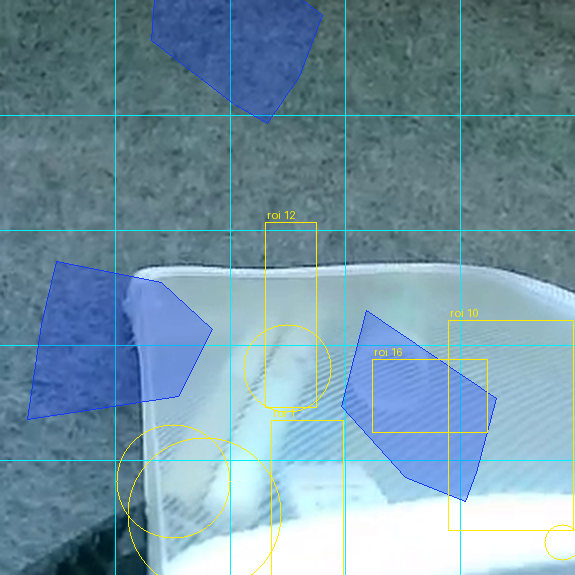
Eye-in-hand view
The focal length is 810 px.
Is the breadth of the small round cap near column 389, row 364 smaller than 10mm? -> no
